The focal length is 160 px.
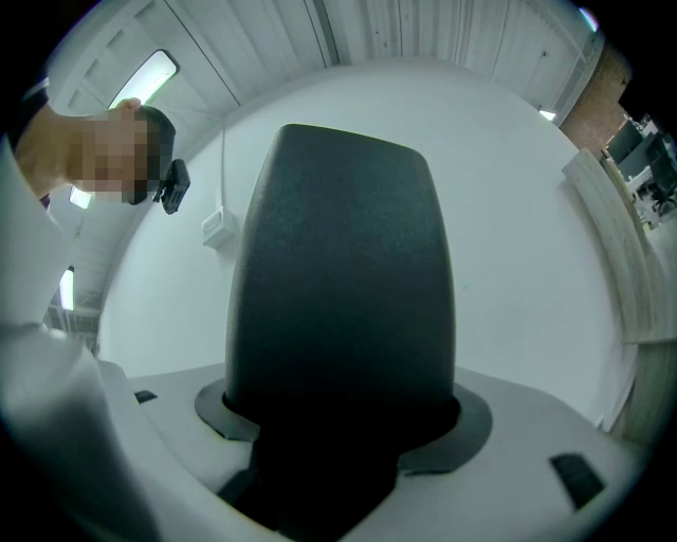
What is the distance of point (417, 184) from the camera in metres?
0.093

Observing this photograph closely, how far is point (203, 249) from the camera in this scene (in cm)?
38.8

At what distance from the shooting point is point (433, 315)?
0.075 metres

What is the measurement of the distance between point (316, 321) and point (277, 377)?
3.1cm

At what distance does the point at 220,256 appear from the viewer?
36.4cm

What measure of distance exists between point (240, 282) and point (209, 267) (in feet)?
1.400

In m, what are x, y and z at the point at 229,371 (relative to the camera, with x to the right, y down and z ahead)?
(-0.053, 0.047, 0.061)

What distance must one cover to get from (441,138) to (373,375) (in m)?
0.580

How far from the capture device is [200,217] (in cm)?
43.3

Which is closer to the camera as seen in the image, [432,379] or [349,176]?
[432,379]

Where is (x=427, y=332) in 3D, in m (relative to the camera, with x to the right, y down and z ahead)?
(0.045, 0.030, 0.073)

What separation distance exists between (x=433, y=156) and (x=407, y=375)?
0.478 m

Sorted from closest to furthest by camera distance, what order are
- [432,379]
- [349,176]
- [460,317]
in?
1. [432,379]
2. [349,176]
3. [460,317]

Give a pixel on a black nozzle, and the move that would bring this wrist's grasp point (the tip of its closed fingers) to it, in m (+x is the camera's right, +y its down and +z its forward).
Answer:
(340, 286), offset (0.007, -0.047, -0.034)

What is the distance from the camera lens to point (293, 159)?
8.5 centimetres

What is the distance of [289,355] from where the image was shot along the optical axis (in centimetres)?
6.3

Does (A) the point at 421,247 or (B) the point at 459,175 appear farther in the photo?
(B) the point at 459,175

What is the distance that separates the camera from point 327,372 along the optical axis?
0.063 m
